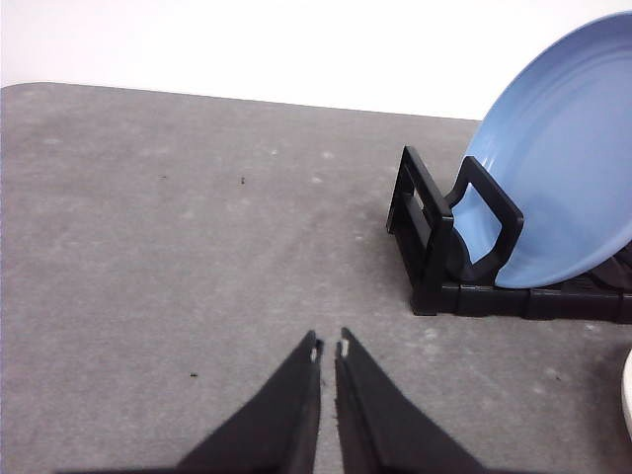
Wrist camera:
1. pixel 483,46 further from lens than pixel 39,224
yes
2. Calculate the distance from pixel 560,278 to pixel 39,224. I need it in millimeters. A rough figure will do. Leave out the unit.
382
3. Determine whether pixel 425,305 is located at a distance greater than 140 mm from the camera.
yes
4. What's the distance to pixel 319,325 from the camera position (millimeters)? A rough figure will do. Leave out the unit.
297
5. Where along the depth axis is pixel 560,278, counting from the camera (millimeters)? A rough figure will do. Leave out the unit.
270
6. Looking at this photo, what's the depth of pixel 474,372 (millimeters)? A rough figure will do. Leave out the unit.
278
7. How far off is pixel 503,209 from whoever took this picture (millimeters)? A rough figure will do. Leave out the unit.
310
